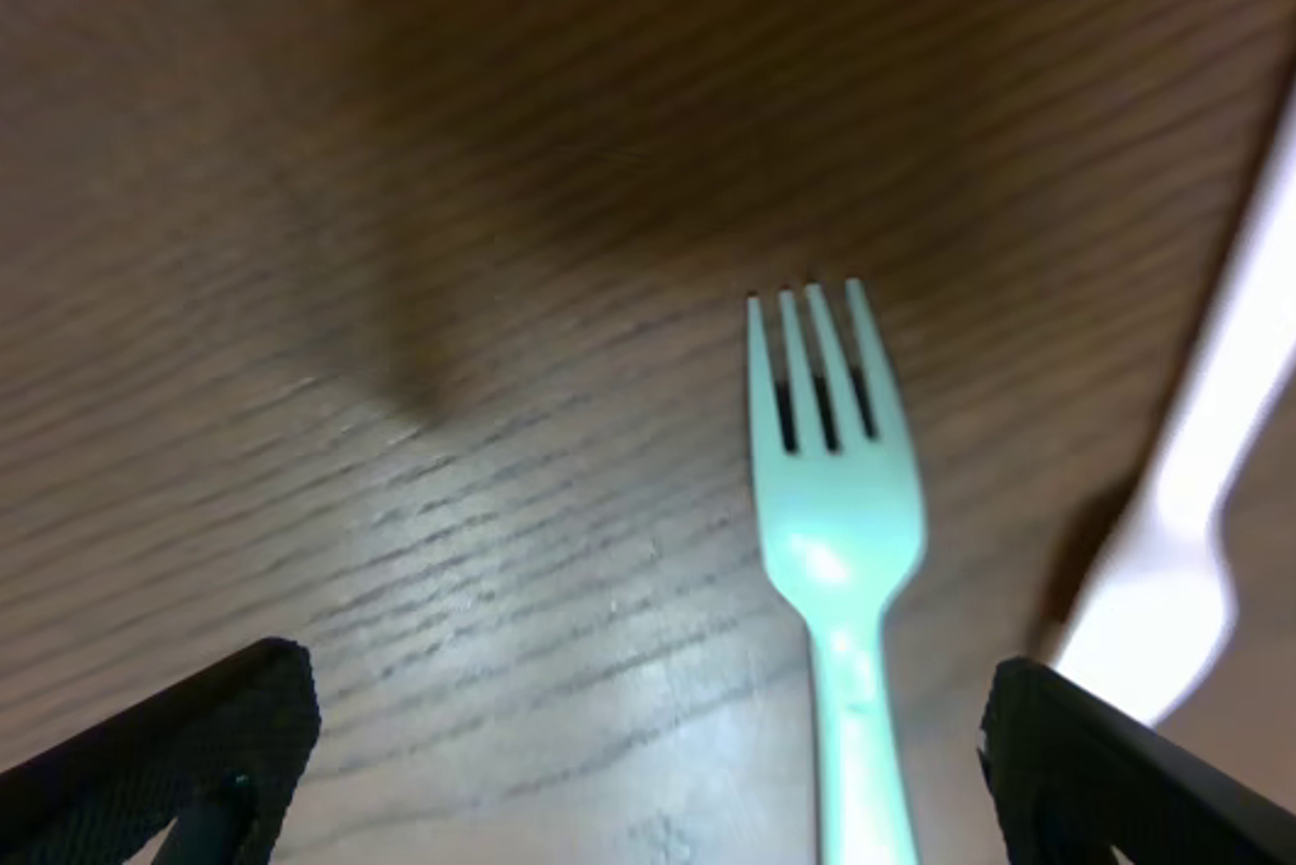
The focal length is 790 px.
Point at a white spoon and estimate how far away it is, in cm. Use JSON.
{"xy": [1151, 622], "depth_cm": 13.7}
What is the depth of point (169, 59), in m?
0.111
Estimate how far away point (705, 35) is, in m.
0.110
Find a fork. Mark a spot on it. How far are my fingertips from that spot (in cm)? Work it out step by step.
Where the fingertips would meet: at (641, 713), depth ≈ 9.5 cm
Fork: at (836, 488), depth ≈ 12.8 cm
Ahead = object depth - fingertip depth = 12.8 - 9.5 = 3.3 cm
Right of the fingertips ≈ 3.2 cm
Down from the fingertips ≈ -2.4 cm
Total distance = sqrt(ahead^2 + right^2 + down^2) = sqrt(3.3^2 + 3.2^2 + (-2.4)^2) = 5.2 cm
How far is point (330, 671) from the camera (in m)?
0.143
